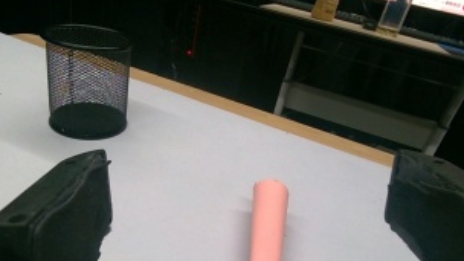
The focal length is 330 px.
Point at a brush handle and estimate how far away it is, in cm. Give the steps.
Location: (269, 190)
Edge pixels: (252, 234), (282, 236)
Span in the image = √((282 − 252)² + (236 − 234)²) = 30 px
Physical span ≈ 2.1 cm
Distance = focal length × physical span ÷ span in the image = 330 × 2.1 ÷ 30 = 23.1 cm
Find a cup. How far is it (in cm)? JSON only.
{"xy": [87, 48], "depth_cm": 29.9}
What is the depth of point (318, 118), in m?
1.855
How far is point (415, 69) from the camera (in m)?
1.542
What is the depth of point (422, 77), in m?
1.545
